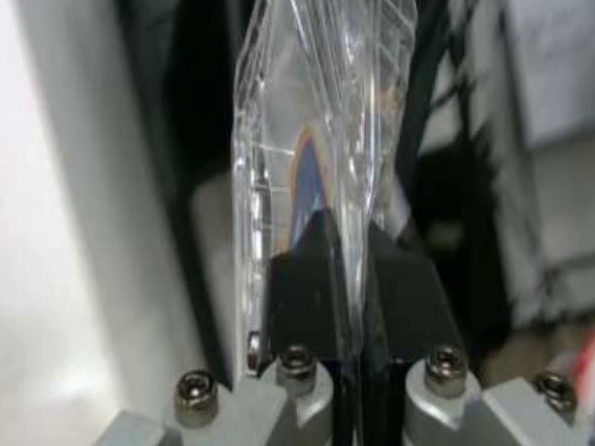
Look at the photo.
The actual distance between the container located at (324, 118) and the surface at (41, 299) is close to 74 cm.
The actual distance between the surface at (515, 117) and the surface at (32, 390) is close to 208 cm.
The actual distance between the surface at (589, 198) and the surface at (576, 280) is close to 31 cm.
The actual distance between the surface at (367, 120) and the surface at (69, 216) is close to 69 cm.
From the viewpoint of this photo, the container located at (324, 118) is 14 cm away.
The estimated depth of the surface at (589, 198) from the camera is 238 cm.
The camera sees the surface at (515, 117) at a depth of 225 cm.
The distance from the camera to the surface at (69, 216) comes out to 73 cm.
